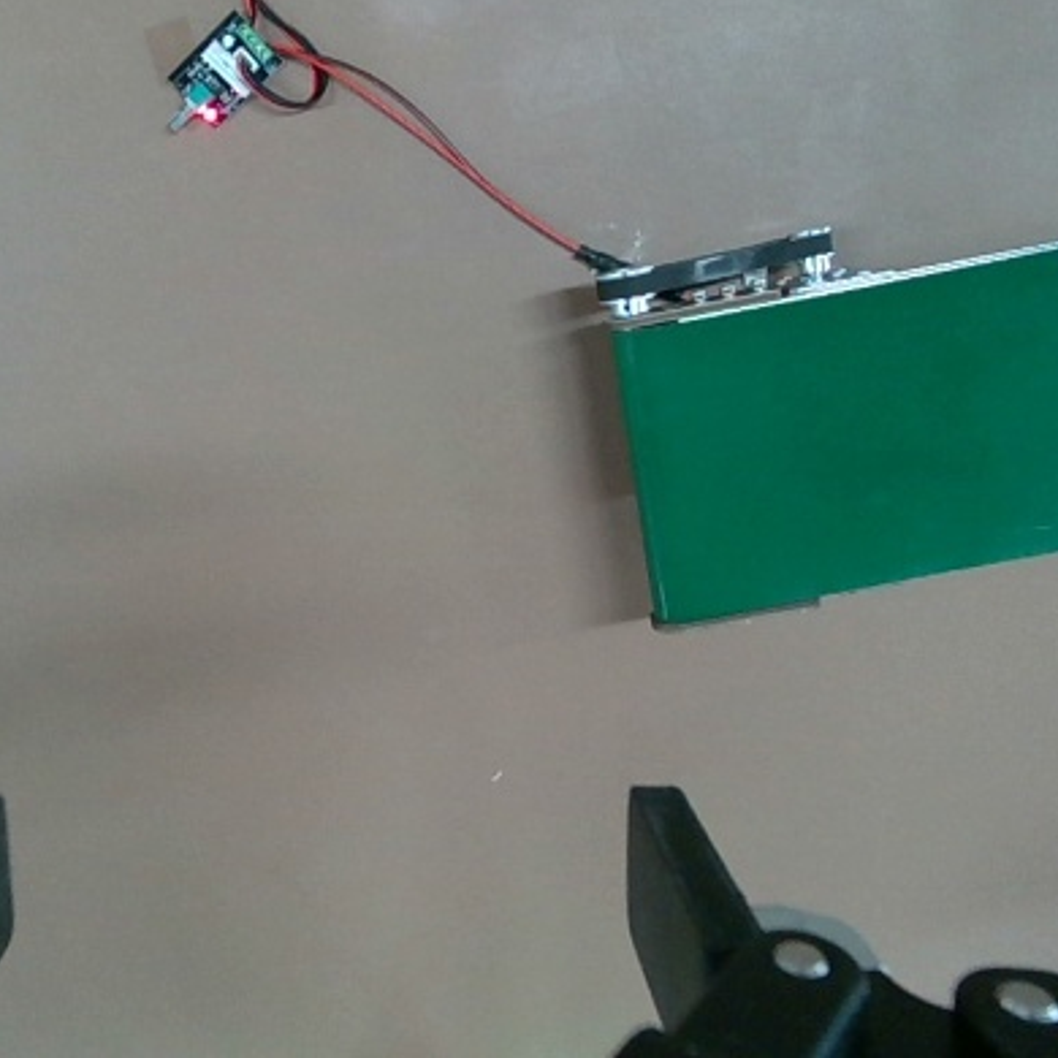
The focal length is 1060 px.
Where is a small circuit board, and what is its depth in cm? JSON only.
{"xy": [215, 80], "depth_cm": 53.4}
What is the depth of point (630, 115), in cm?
54.5
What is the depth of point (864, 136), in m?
0.546
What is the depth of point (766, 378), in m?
0.499
